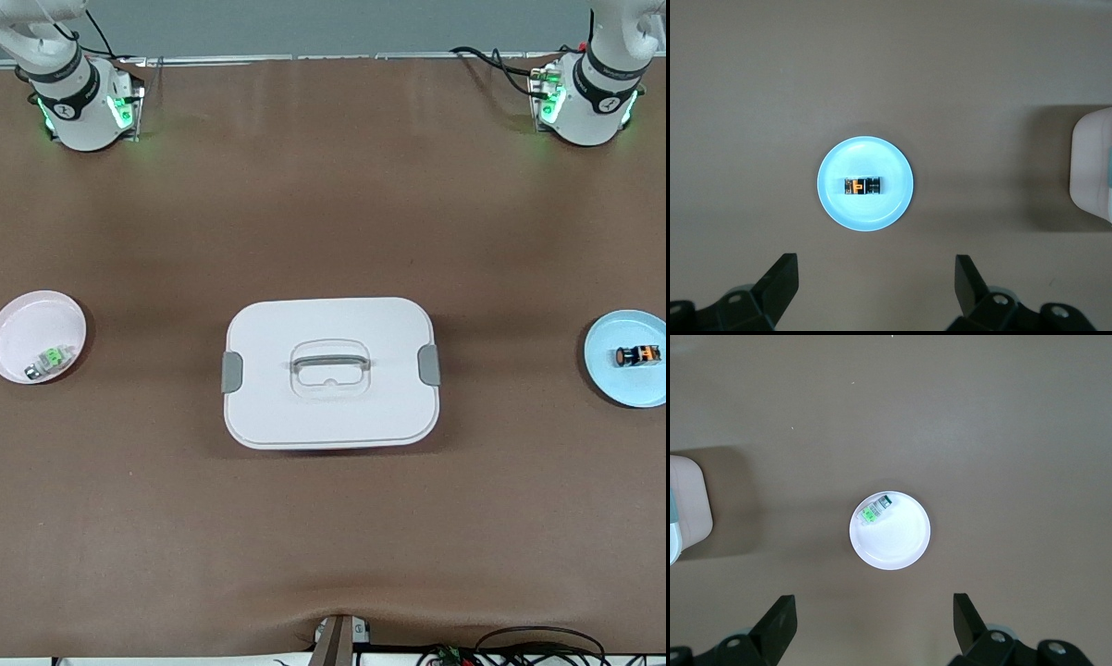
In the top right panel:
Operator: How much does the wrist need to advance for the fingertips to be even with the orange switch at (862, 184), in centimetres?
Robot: about 33.6 centimetres
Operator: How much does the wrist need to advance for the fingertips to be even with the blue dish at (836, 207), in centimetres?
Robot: about 36.9 centimetres
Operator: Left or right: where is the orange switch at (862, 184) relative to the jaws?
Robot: left
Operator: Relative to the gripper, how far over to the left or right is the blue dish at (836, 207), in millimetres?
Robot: left: 103 millimetres
